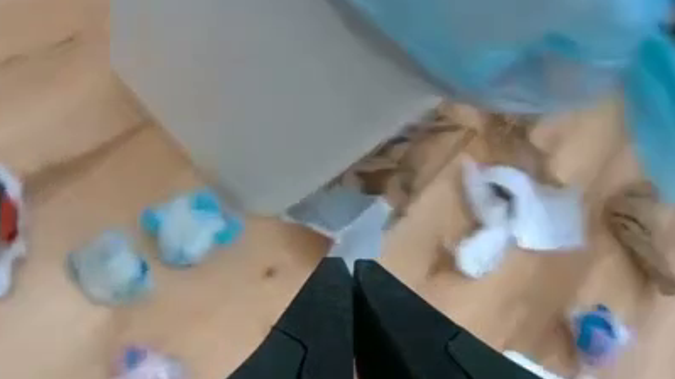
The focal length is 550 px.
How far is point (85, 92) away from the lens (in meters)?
0.363

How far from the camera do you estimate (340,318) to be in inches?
3.01

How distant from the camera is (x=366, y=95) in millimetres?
243

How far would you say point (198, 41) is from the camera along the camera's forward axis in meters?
0.291

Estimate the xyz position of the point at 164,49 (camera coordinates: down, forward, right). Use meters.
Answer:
(-0.082, 0.316, -0.102)

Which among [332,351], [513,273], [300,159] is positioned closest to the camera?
[332,351]

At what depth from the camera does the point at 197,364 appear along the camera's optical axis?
1.120ft

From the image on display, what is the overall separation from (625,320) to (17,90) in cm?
54.5

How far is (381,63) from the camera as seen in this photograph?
0.226m

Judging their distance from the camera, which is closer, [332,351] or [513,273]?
[332,351]

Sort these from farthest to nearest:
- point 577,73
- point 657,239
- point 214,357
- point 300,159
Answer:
point 657,239 → point 214,357 → point 300,159 → point 577,73

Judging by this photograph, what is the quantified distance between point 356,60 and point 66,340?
0.767 feet

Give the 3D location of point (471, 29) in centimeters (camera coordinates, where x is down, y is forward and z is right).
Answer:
(-4.9, 17.0, 4.1)

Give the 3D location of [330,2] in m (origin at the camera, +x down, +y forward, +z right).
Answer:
(-0.076, 0.223, -0.003)

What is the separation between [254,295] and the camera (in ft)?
1.225

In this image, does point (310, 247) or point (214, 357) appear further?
point (310, 247)

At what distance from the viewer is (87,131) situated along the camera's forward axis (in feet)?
1.165

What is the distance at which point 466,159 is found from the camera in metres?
0.501

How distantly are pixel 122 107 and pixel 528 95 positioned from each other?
282 millimetres

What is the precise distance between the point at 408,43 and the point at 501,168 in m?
0.347

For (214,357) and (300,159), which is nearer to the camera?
(300,159)

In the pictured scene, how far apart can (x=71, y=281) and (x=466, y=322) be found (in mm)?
295

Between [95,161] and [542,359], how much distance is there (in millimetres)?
385
